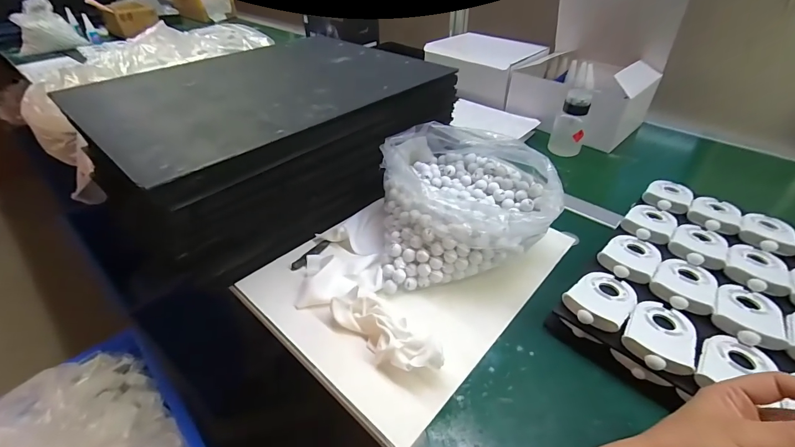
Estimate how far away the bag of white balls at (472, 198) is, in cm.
50.7
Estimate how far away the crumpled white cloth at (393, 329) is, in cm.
38.7
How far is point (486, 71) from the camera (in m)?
0.909
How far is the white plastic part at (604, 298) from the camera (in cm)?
39.9
